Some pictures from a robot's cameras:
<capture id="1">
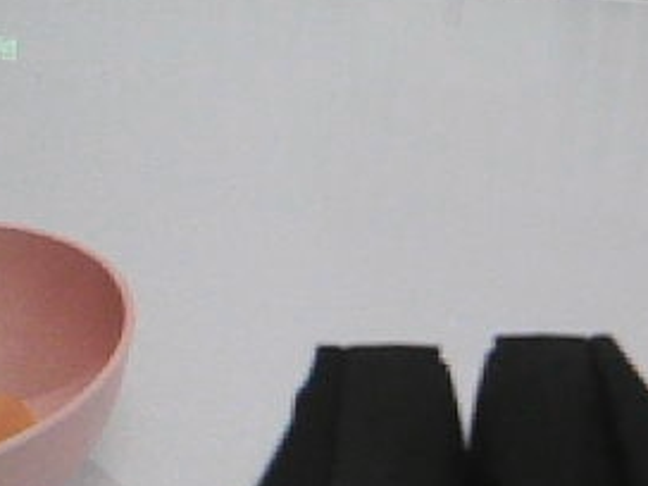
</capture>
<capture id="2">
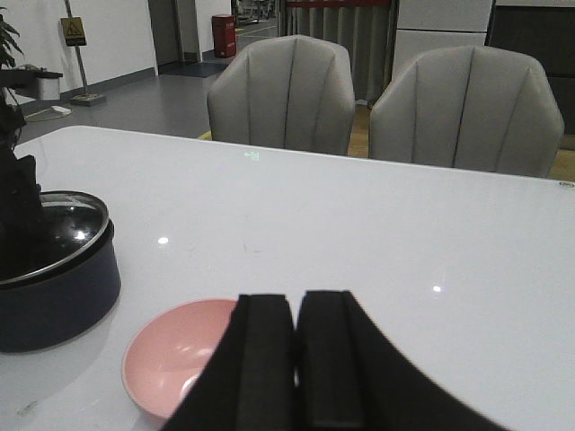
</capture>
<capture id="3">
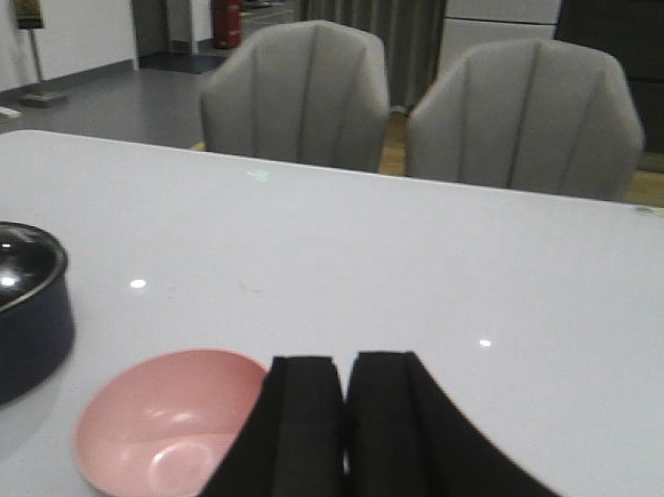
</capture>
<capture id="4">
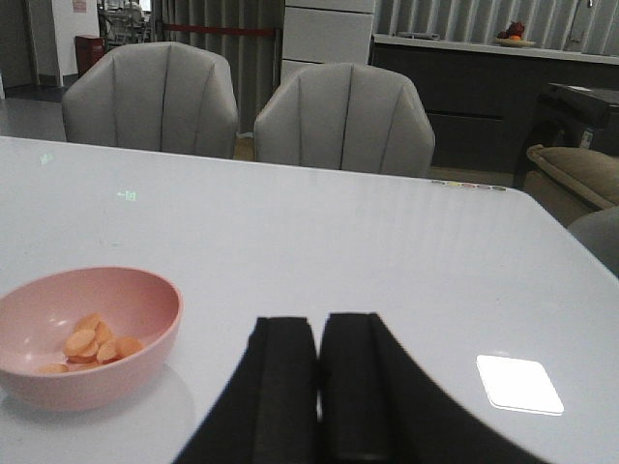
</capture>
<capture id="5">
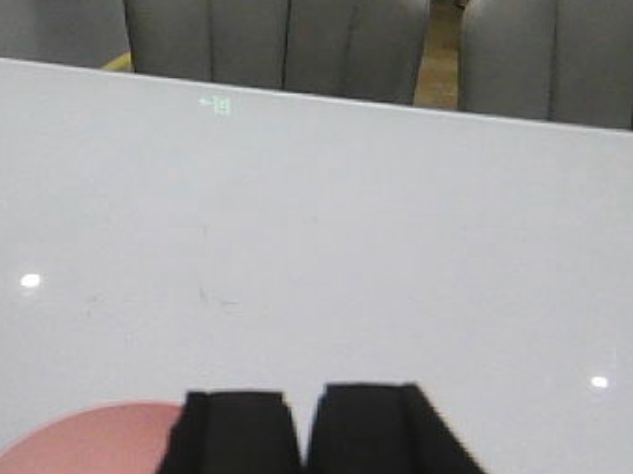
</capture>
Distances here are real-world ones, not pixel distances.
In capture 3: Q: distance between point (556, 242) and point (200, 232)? Roughly 18.1 inches.
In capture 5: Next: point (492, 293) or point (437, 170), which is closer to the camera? Point (492, 293) is closest.
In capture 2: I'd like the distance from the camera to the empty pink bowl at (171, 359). Approximately 16.2 inches.
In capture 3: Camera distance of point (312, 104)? 56.0 inches, roughly.
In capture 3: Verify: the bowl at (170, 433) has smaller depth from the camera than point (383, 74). yes
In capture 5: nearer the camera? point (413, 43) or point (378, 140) Point (378, 140) sits closer.
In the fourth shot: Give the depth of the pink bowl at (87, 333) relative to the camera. Around 14.8 inches.
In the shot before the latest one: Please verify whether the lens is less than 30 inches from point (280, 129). no
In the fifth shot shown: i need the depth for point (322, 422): I'd estimate 4.2 inches.
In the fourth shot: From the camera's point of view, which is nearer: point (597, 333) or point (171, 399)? Looks like point (171, 399).
